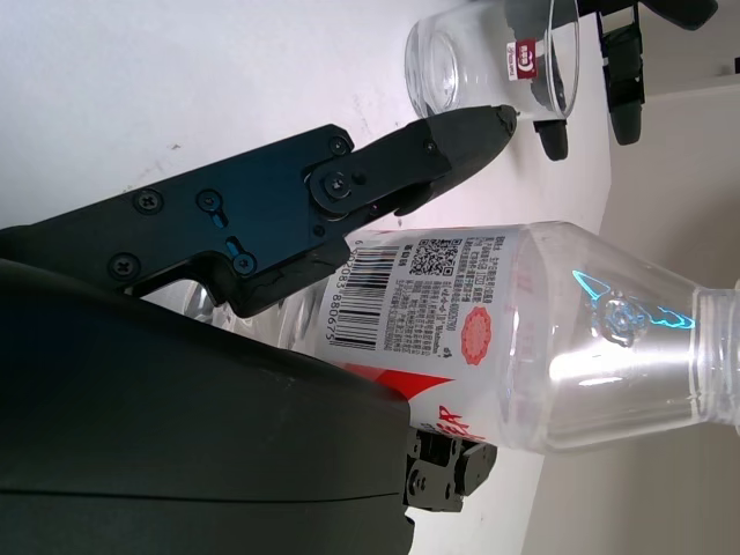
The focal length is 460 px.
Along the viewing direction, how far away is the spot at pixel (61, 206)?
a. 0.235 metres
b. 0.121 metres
b.
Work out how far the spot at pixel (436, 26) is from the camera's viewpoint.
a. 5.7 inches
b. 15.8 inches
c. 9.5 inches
c.
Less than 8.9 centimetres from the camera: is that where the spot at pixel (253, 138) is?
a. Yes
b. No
b.
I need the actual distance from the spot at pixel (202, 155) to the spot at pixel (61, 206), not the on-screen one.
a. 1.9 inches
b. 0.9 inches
a.
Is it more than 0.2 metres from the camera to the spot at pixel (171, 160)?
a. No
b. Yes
a.
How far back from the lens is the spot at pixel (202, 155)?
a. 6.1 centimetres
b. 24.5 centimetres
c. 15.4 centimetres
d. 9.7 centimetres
c.
